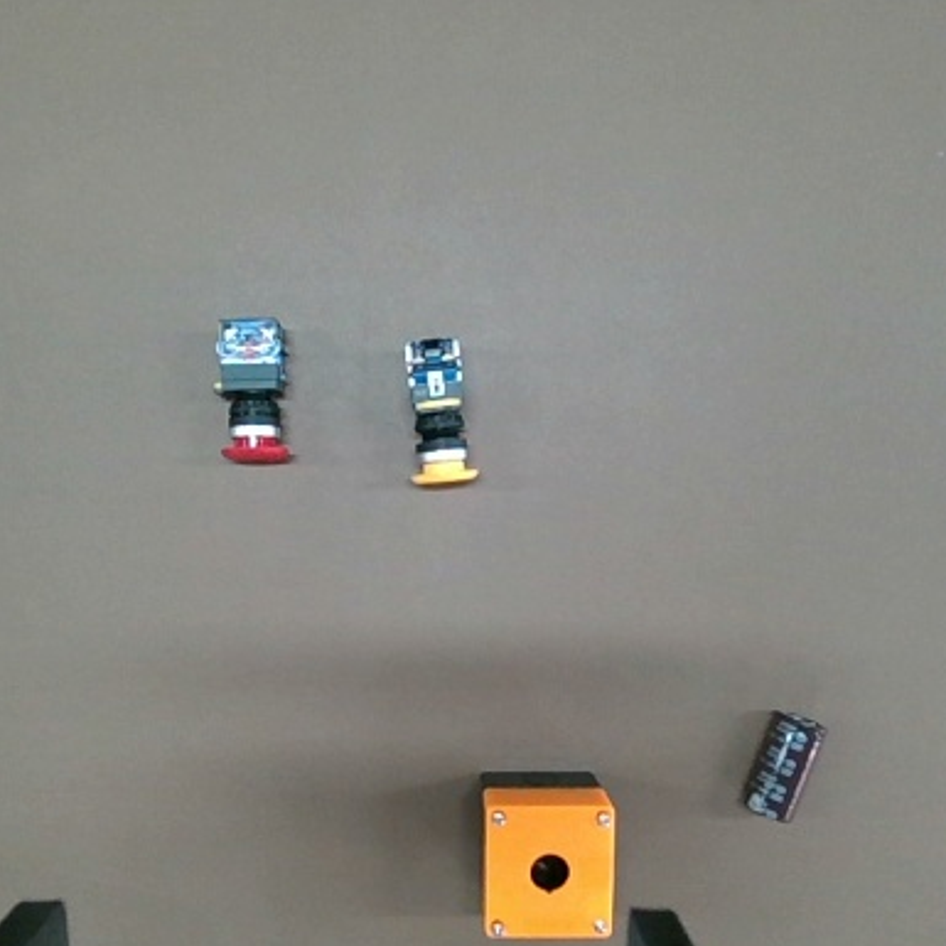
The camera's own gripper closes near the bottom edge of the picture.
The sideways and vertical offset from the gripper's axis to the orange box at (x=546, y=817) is 0.085 m right and 0.111 m down.
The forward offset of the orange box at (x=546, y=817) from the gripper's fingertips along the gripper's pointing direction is 0.355 m.
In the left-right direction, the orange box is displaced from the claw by 0.085 m right.
